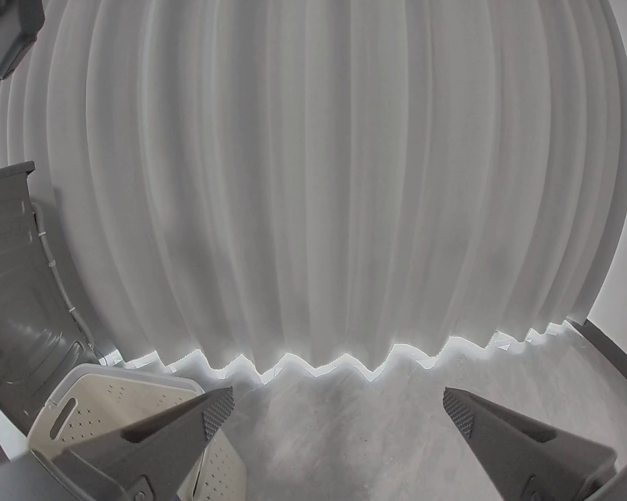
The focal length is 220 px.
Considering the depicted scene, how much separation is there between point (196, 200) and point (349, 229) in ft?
1.38

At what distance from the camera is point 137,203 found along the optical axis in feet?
1.96

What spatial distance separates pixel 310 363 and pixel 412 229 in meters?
0.57

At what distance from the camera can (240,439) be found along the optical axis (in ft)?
1.66

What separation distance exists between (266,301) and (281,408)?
357mm

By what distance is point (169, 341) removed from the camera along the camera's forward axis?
74.5cm

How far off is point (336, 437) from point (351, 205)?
649 millimetres

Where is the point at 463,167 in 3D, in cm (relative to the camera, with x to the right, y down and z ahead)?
(39.2, -23.4, 51.0)

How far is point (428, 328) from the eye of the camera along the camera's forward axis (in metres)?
0.70

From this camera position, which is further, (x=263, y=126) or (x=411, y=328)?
(x=411, y=328)

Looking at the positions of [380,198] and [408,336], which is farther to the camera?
[408,336]

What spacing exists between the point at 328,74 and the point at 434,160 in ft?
1.09

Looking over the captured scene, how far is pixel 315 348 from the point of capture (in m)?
0.70

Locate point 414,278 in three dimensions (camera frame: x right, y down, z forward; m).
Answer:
(0.301, 0.080, 0.624)

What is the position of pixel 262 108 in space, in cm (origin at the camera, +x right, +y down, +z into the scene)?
(-12.4, -33.8, 48.6)

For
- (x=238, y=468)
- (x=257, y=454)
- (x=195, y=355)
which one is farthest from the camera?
(x=195, y=355)

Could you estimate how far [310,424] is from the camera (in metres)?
0.55

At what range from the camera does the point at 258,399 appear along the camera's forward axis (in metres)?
0.64

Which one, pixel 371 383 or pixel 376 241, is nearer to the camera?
pixel 376 241

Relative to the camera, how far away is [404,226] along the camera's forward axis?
1.754 feet

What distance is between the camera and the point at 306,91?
17.44 inches

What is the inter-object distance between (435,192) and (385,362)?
0.62 meters

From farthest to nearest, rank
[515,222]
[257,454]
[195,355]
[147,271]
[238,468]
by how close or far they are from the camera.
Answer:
[195,355], [147,271], [515,222], [257,454], [238,468]
